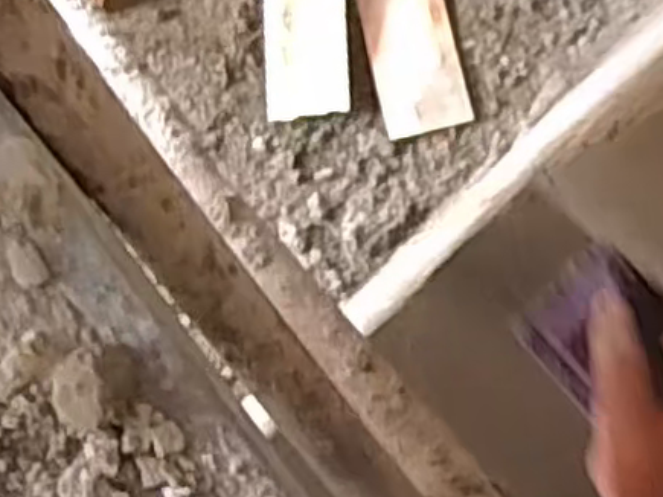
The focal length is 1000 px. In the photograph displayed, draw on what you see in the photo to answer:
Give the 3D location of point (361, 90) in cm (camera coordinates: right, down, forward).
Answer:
(3.5, -18.9, 117.5)

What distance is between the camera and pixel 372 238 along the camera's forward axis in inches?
44.94

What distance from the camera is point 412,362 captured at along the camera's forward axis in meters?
0.480

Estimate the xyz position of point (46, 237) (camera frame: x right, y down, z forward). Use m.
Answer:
(-0.064, -0.003, 0.224)

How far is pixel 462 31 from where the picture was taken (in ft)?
3.842

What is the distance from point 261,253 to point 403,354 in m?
0.097

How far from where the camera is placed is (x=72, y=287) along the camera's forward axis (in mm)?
224

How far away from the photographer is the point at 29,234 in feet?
0.733

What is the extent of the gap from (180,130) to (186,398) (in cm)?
27.3

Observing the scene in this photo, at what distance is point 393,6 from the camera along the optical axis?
1.175 meters

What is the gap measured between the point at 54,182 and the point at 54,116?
0.062 ft

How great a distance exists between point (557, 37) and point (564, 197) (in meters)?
0.729

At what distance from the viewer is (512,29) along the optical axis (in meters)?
1.166

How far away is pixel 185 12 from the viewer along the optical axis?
1.191 m

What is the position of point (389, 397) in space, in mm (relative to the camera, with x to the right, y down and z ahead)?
(21, 52, 368)

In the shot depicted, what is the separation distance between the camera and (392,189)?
1.158 m

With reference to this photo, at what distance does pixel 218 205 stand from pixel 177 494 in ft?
0.759
